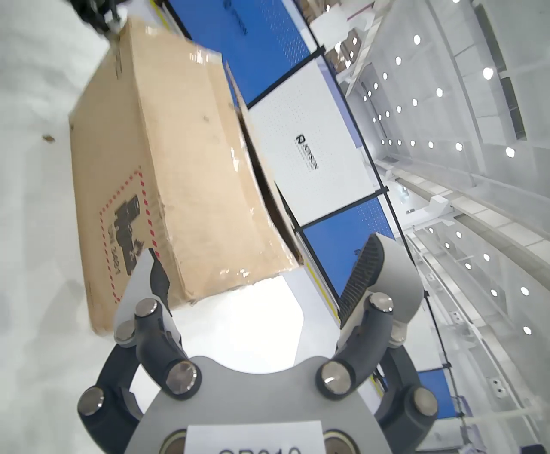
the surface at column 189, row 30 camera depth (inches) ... 85
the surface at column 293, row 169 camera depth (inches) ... 100
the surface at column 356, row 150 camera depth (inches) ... 90
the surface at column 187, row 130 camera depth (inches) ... 8
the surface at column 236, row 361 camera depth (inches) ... 14
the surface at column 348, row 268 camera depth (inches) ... 111
